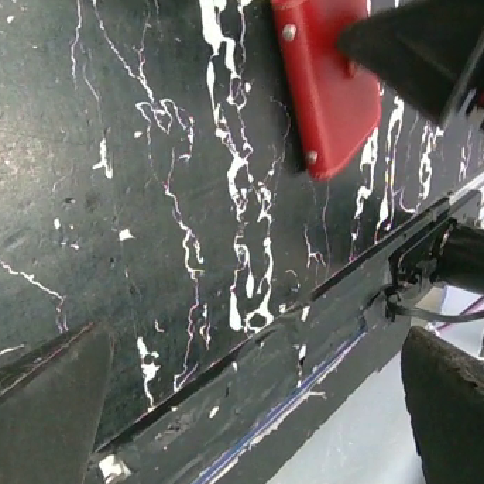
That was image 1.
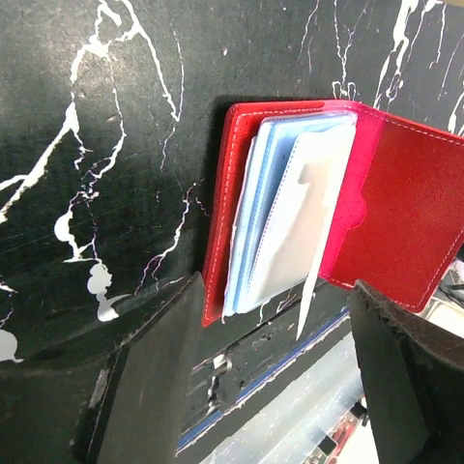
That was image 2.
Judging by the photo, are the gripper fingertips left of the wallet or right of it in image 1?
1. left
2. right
1
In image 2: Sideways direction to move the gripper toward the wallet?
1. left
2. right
2
